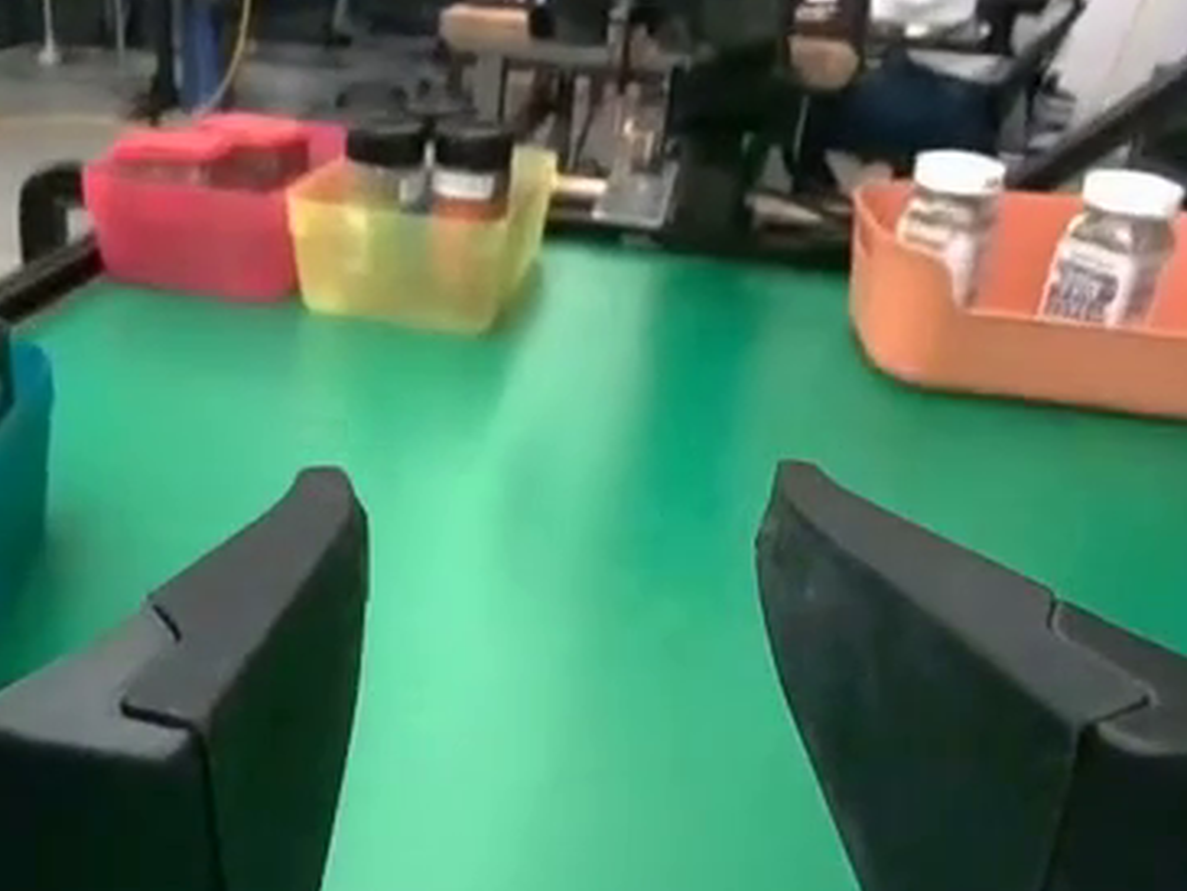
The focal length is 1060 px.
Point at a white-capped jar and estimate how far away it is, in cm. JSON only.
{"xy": [1113, 252], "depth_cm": 54.0}
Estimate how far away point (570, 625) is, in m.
0.36
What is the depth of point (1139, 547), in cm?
44.4
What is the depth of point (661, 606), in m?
0.37
